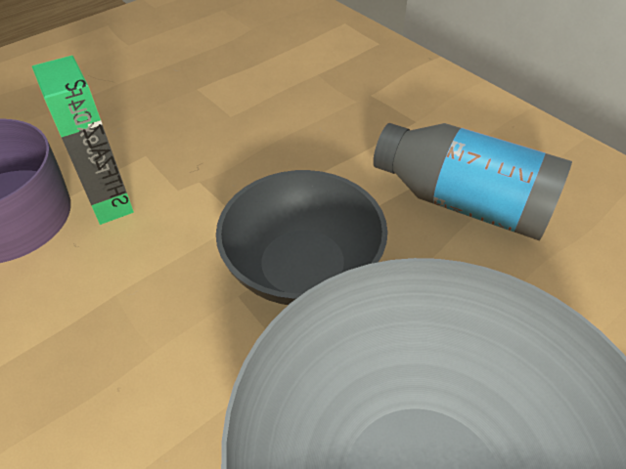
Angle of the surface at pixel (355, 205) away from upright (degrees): 23 deg
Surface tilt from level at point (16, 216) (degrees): 89 deg
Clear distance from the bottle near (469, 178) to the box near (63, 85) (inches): 6.1 inches
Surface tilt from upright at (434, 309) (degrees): 34 deg
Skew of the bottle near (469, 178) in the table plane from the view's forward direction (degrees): 62 deg
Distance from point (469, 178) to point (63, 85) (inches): 8.8 inches
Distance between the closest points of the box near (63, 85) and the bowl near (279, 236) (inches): 2.8 inches
